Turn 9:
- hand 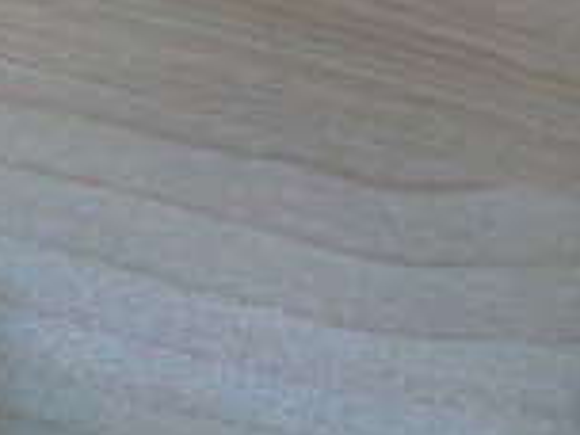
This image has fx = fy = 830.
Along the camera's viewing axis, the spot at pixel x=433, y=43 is 11.6 cm out.
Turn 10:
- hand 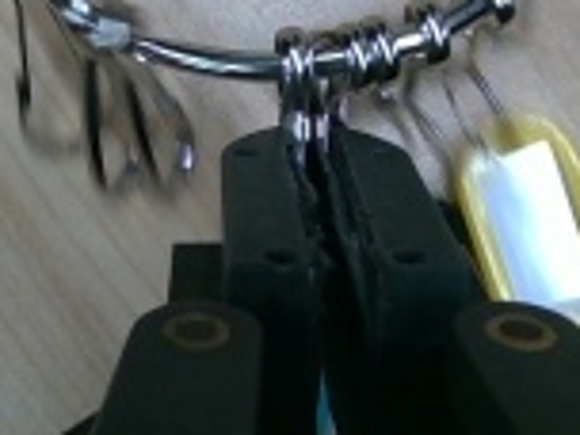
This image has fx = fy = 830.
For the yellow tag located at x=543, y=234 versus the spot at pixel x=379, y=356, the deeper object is the yellow tag located at x=543, y=234.
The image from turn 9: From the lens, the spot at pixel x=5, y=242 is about 10.0 cm away.
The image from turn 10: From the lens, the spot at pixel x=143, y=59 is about 13.6 cm away.
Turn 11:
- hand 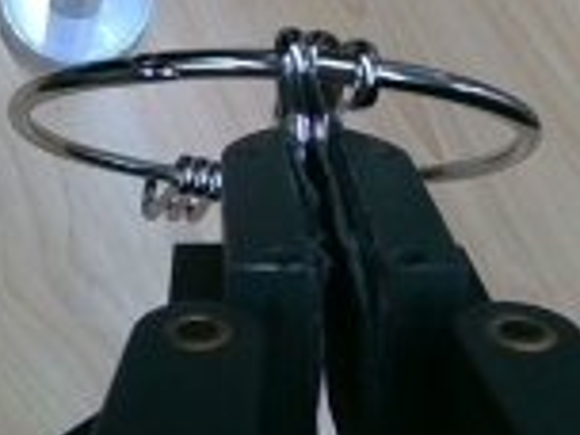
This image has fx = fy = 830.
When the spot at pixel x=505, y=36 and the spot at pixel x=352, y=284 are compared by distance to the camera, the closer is the spot at pixel x=352, y=284.
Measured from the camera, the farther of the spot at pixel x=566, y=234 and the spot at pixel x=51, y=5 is the spot at pixel x=566, y=234.
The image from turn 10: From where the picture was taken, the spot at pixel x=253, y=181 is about 9.6 cm away.
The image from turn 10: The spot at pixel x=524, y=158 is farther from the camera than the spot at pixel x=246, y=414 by 7.9 cm.
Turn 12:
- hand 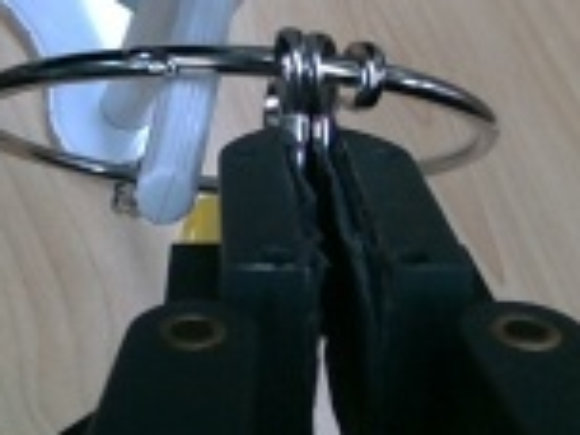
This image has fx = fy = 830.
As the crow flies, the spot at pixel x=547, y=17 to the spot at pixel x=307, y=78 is 28.0 cm.
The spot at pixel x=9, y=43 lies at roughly 29.8 cm from the camera.
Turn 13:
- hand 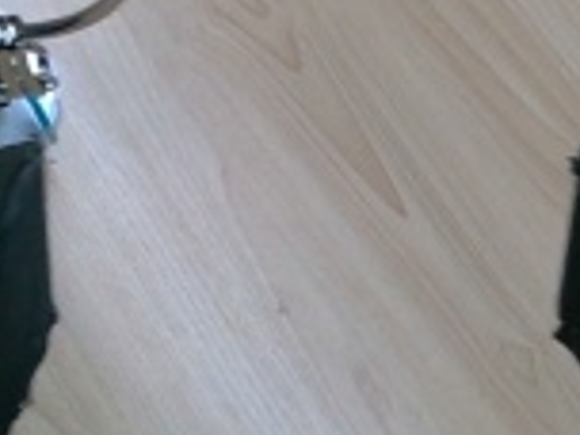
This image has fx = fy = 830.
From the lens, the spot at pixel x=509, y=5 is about 36.4 cm away.
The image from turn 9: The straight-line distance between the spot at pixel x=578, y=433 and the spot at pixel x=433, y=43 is 5.3 cm.
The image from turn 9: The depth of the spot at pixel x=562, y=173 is 11.0 cm.
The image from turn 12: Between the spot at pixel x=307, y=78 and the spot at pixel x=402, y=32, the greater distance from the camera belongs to the spot at pixel x=402, y=32.
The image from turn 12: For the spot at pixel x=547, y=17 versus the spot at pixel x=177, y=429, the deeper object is the spot at pixel x=547, y=17.
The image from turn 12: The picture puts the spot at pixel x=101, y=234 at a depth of 30.4 cm.
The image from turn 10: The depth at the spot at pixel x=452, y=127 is 14.3 cm.
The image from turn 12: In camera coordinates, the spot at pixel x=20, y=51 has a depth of 29.9 cm.
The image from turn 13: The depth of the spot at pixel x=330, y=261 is 32.2 cm.
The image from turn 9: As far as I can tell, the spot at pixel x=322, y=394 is 9.7 cm from the camera.
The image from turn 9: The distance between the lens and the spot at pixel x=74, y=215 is 10.2 cm.
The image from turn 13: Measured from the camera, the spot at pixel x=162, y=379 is 29.7 cm away.
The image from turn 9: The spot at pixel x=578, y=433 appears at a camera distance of 9.8 cm.
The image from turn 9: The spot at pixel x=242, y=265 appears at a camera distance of 10.2 cm.
